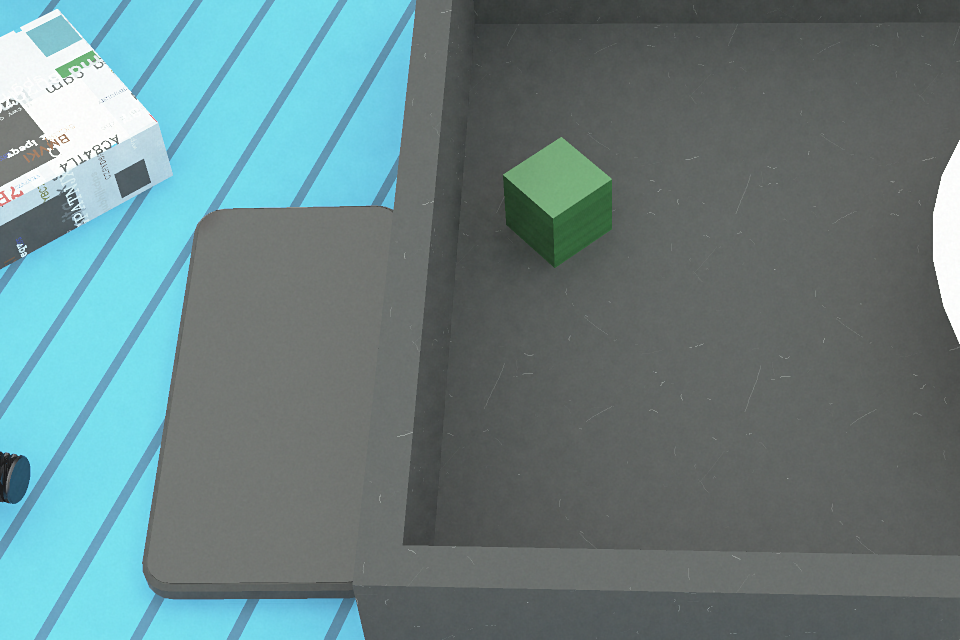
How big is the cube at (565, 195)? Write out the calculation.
Physical span ≈ 3.9 cm
Opposite edges: (514, 231), (602, 171)
Span in pixels = √((602 - 514)² + (231 - 171)²) = 107 px
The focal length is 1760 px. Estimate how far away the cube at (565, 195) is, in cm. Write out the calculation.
Distance from the camera = focal length · physical span / span in pixels = 1760 · 3.9 / 107 = 64.1 cm
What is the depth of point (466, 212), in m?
0.63
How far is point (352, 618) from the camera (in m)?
0.54
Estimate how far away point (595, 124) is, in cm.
65.5
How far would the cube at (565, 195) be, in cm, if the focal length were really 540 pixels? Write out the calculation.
Distance from the camera = focal length · physical span / span in pixels = 540 · 3.9 / 107 = 19.7 cm
